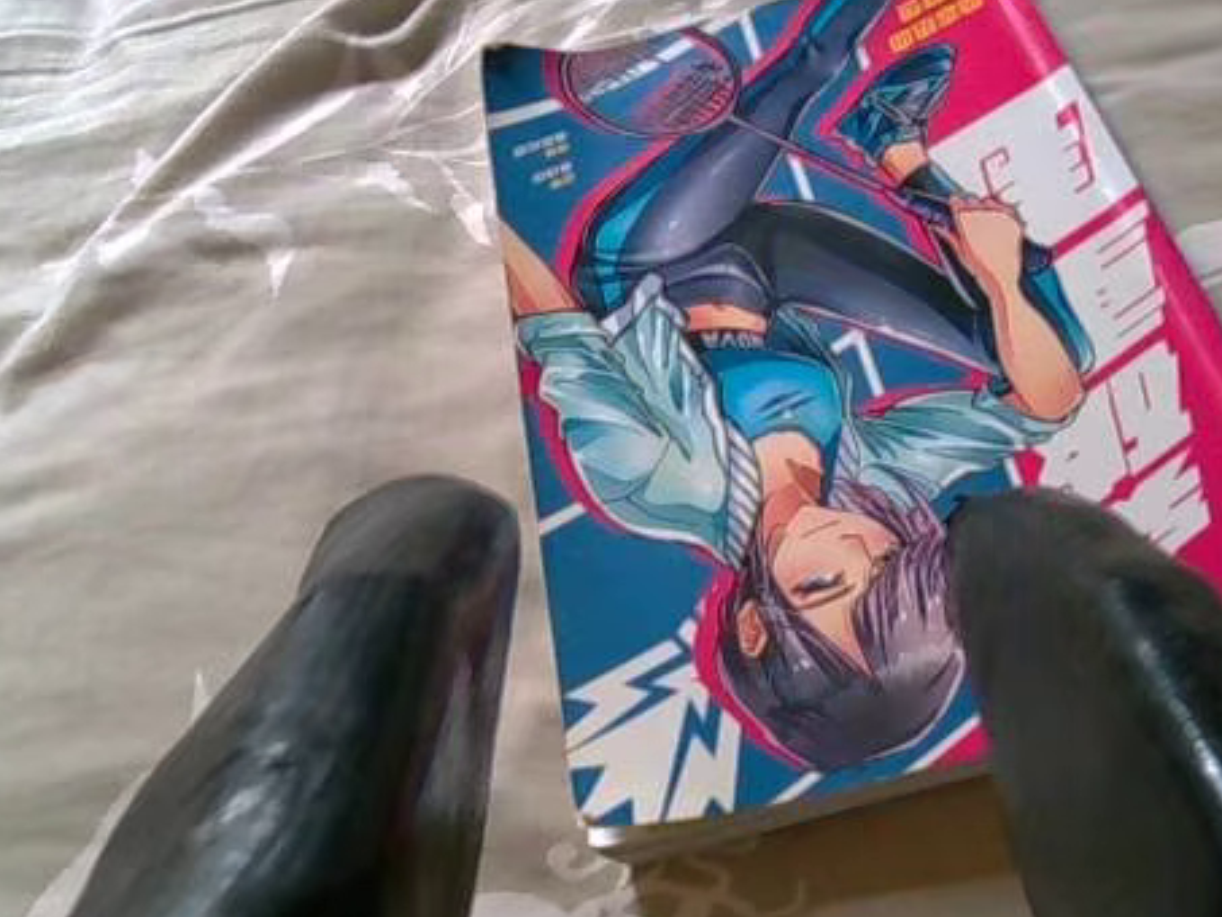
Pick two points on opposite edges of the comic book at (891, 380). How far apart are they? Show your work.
True span ≈ 14.3 cm
Edge pixels: (533, 458), (1213, 311)
Span in pixels = √((1213 − 533)² + (458 − 311)²) = 696 px
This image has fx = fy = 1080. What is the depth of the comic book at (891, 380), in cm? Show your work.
Distance = focal length × true span ÷ span in pixels = 1080 × 14.3 ÷ 696 = 22.2 cm
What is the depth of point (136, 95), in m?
0.353
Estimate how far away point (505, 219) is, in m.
0.258
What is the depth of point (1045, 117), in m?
0.254
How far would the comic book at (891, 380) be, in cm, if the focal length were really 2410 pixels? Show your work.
Distance = focal length × true span ÷ span in pixels = 2410 × 14.3 ÷ 696 = 49.5 cm
